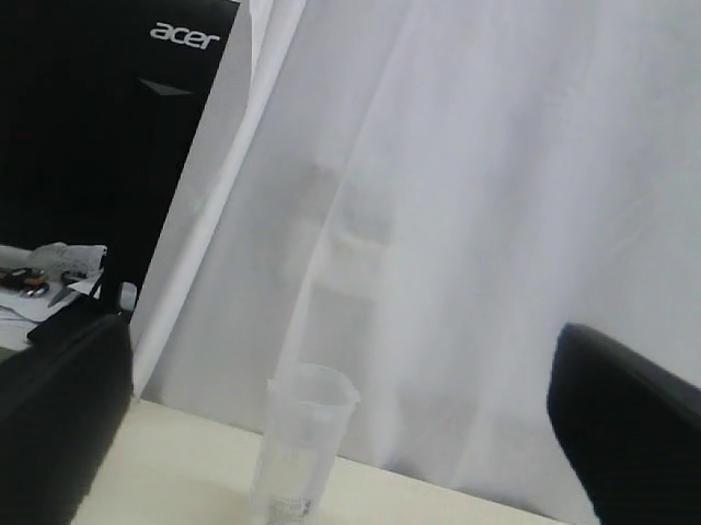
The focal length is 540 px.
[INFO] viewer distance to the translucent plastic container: 48.8 cm.
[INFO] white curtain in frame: Yes.
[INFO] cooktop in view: No.
